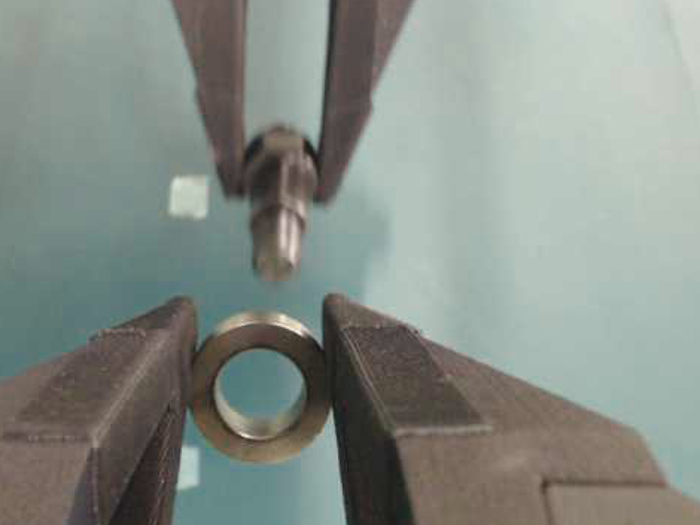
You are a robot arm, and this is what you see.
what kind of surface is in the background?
it's a plain, pale blue-green surface with a couple of small whitish squares on it.
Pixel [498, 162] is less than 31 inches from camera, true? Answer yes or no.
Yes
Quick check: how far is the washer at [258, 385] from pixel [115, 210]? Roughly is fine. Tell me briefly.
roughly 3 inches
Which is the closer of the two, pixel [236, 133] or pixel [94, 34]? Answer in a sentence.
The closer one is pixel [236, 133].
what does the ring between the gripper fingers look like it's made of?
shiny metal
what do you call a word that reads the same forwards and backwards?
a palindrome
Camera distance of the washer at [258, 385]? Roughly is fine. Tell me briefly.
Close to 11 inches.
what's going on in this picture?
a gripper is holding a round ring between its two fingers while another gripper holds a stepped peg nearby, above a pale blue-green surface.
